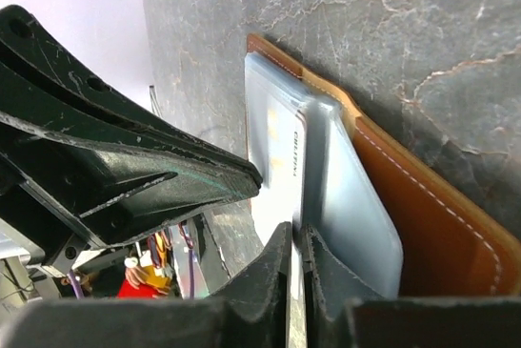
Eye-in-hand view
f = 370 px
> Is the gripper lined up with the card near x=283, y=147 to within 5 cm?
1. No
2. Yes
2
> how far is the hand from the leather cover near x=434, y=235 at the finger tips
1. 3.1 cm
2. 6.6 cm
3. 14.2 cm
2
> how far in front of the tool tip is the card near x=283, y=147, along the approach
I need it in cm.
2.0 cm
